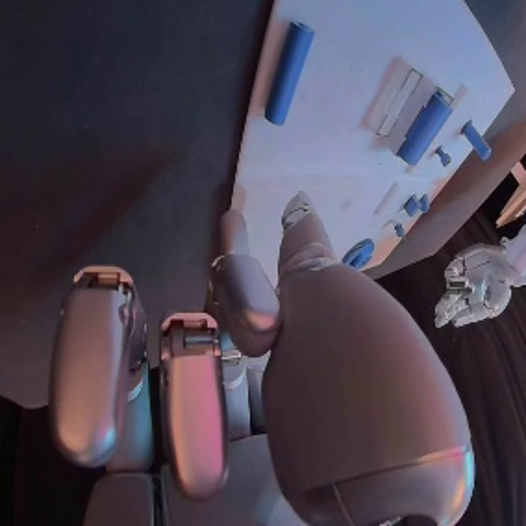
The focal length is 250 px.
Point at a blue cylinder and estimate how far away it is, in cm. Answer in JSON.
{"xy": [299, 37], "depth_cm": 10.3}
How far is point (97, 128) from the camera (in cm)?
9.9
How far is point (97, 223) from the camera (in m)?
0.14
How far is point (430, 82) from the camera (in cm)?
15.9
